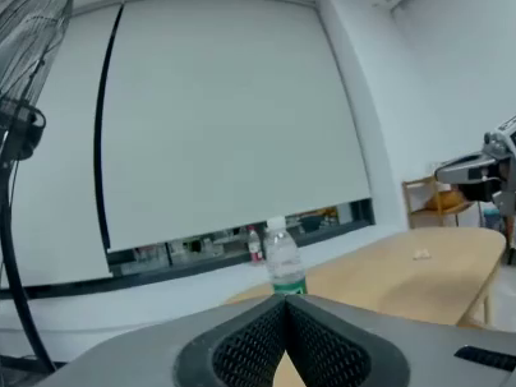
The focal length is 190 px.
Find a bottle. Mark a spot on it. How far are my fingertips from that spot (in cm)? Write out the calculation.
Where the fingertips would meet: pixel (291, 289), depth ≈ 11.0 cm
Bottle: pixel (281, 266), depth ≈ 30.9 cm
Forward = object depth − fingertip depth = 30.9 − 11.0 = 19.9 cm
Right of the fingertips ≈ -0.3 cm
Down from the fingertips ≈ 5.6 cm
Straight-line distance = √(forward² + right² + down²) = √(19.9² + (-0.3)² + 5.6²) = 20.7 cm
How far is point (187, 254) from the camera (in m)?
1.01
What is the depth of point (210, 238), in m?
1.06
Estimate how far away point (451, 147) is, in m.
1.52
